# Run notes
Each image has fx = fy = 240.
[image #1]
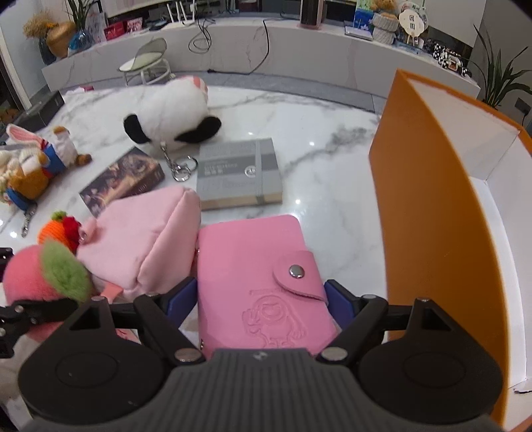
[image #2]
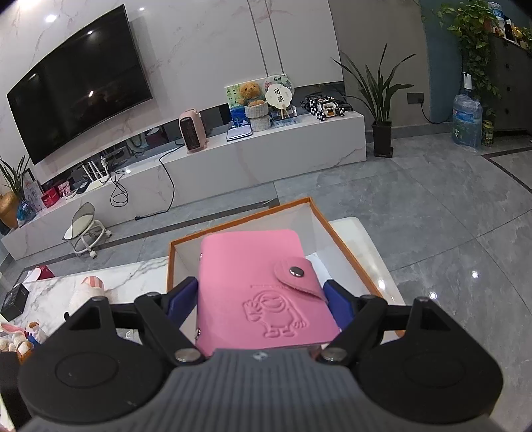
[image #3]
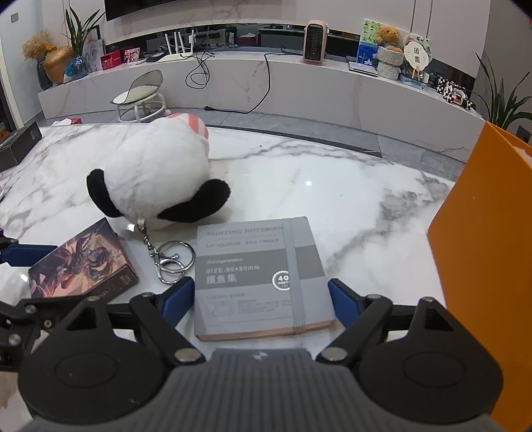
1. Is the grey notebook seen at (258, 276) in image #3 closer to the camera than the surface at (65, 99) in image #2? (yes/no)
Yes
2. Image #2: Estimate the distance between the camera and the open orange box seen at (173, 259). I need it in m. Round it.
0.32 metres
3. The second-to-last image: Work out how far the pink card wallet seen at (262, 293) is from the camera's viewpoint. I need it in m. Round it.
0.13 metres
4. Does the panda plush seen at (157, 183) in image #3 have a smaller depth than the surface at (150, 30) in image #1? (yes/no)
Yes
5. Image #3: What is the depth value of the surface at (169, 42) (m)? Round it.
1.17 metres
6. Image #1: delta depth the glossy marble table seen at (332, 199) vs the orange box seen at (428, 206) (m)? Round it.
0.10 metres
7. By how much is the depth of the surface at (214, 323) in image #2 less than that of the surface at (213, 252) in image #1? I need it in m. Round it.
0.04 metres
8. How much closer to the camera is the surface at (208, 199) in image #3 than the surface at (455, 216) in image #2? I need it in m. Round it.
0.73 metres
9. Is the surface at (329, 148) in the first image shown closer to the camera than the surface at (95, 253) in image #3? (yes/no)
No
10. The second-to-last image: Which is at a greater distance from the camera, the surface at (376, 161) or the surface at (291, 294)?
The surface at (376, 161)
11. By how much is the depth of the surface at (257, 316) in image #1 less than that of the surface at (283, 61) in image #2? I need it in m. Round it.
1.17 metres
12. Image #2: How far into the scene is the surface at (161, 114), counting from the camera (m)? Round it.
1.41 metres
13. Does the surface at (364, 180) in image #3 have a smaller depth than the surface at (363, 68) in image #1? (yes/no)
Yes
